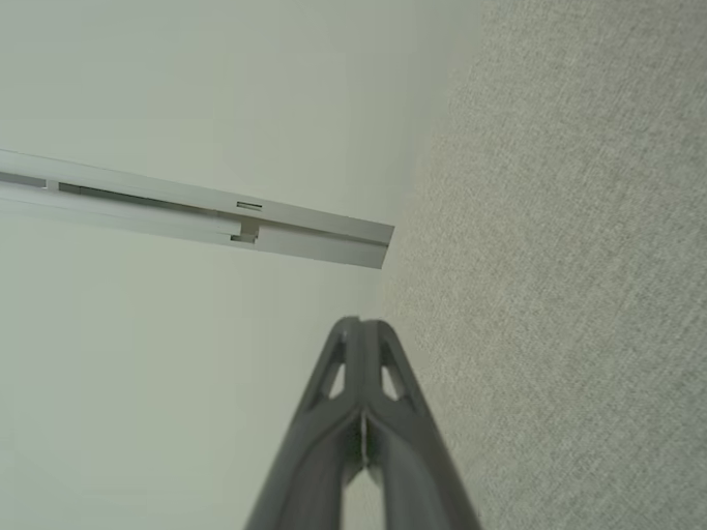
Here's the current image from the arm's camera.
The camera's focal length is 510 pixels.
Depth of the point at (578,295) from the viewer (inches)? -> 7.8 in from the camera.
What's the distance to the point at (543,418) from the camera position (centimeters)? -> I'd estimate 20.3 cm.
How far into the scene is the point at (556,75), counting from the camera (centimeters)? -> Looks like 24.1 cm.
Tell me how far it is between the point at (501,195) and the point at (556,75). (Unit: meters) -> Around 0.061 m, point to point.
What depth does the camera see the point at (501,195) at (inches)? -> About 10.6 in.
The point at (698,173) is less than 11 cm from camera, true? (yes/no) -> No
